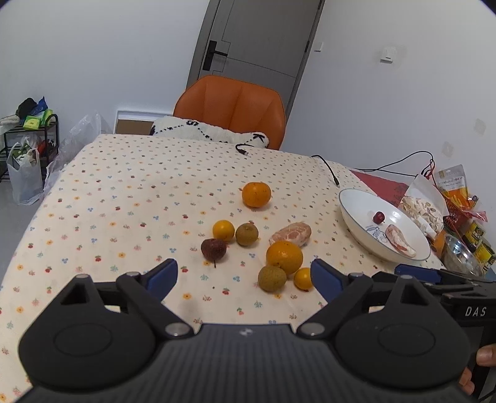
In the frame, is the small yellow fruit near [223, 230] to the right or to the left of the white plate near [360, 206]?
Left.
If the white plate near [360, 206] stays put, does the small yellow fruit near [223, 230] need a nudge closer to the camera or farther from the camera to meet it?
Farther.
hey, in this photo is the dark red fruit near [379, 217] on the left or right side of the large orange near [255, 193]?
Right.
Is the dark red fruit near [379, 217] at a larger or smaller distance from the camera than the small yellow fruit near [223, 230]? Say farther or closer.
Farther.
Is a gripper opening of 9 centimeters too small to fit around the large orange near [255, 193]?
No.
